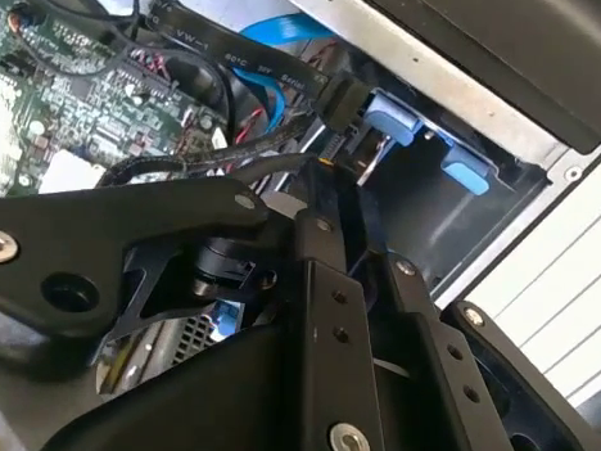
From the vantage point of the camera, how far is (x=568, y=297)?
1.254 ft

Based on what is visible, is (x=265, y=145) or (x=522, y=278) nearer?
(x=265, y=145)

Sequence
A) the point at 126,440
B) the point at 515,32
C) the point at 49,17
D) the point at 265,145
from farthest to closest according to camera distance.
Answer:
the point at 49,17
the point at 265,145
the point at 515,32
the point at 126,440

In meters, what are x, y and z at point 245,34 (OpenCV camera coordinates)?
(-0.016, -0.055, 0.145)

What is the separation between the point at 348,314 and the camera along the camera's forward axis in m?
0.09

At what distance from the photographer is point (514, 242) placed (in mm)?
167

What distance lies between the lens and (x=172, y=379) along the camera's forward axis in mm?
72

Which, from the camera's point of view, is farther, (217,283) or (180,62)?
(180,62)

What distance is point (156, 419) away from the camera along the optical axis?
66mm

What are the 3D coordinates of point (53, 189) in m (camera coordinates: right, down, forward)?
(-0.161, -0.024, 0.334)

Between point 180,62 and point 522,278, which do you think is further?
point 522,278

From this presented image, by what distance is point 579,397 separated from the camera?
0.44 metres

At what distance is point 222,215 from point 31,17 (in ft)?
0.78

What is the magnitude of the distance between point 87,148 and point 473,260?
24.8 centimetres

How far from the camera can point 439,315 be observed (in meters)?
0.12

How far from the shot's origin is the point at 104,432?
0.06m

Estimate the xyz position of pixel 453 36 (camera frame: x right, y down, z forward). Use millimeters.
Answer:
(41, -50, 133)

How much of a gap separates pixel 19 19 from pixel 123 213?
240 millimetres

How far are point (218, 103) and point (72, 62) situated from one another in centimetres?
8.6

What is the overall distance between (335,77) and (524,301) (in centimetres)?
32.0

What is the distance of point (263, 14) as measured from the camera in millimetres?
197

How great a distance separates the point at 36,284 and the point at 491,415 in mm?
72

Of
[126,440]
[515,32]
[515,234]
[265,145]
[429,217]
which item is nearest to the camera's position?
[126,440]
